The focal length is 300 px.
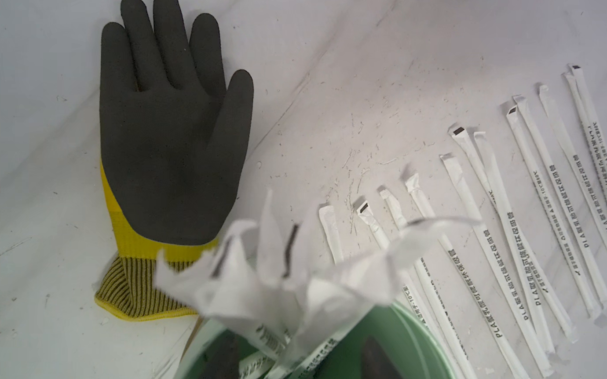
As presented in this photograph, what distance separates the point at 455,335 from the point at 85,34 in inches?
15.81

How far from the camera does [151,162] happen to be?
0.223m

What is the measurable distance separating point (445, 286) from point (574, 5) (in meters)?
0.388

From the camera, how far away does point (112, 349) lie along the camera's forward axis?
0.713ft

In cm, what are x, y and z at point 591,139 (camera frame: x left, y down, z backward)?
(-33.9, -5.6, -34.7)

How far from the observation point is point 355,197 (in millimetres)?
275

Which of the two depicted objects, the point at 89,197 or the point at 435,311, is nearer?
the point at 89,197

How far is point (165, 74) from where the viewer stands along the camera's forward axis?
234 mm

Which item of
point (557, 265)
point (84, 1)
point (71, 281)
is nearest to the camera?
point (71, 281)

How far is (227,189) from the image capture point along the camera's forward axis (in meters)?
0.229

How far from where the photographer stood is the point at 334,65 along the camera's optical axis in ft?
0.949

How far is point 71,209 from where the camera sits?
223 mm

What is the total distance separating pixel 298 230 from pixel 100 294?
15.2 centimetres

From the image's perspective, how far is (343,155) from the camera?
0.914 ft

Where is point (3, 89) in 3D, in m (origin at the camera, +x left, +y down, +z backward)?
(0.228, -0.071, -0.223)

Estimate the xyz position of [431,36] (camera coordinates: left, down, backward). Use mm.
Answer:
(-139, -156, -320)

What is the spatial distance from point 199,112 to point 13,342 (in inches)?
7.77

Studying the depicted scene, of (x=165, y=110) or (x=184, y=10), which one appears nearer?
(x=165, y=110)

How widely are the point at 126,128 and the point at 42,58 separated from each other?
0.092m

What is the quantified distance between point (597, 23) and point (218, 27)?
480 millimetres

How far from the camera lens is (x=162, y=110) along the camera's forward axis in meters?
0.226

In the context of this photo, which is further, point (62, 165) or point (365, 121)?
point (365, 121)

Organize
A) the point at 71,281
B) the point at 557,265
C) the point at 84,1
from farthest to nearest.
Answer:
1. the point at 557,265
2. the point at 84,1
3. the point at 71,281
